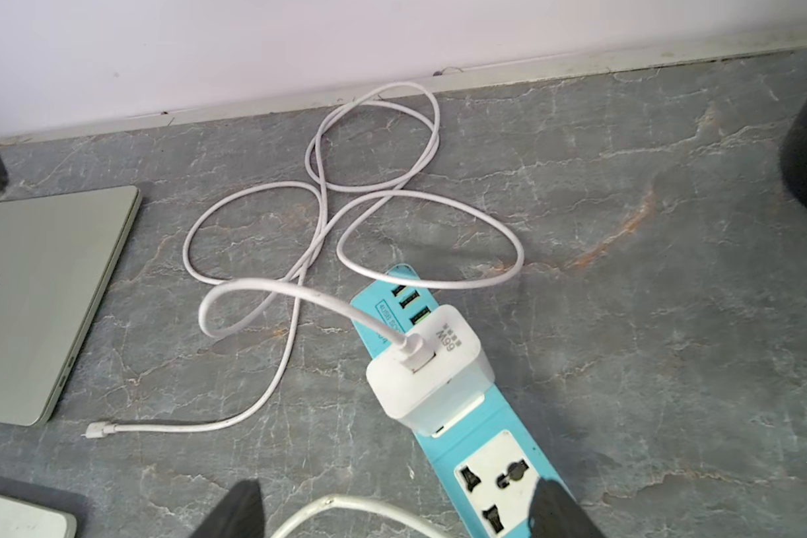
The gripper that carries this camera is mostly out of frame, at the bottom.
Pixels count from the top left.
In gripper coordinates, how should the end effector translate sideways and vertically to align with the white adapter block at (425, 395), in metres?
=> Right by 0.014 m and down by 0.044 m.
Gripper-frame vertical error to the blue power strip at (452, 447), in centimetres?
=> Down by 8.9 cm.
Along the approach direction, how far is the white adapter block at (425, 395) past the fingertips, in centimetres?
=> ~8.1 cm.
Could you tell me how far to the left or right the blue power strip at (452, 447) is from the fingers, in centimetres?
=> Right by 2.9 cm.
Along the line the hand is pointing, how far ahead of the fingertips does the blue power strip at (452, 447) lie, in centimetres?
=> ~9.6 cm.
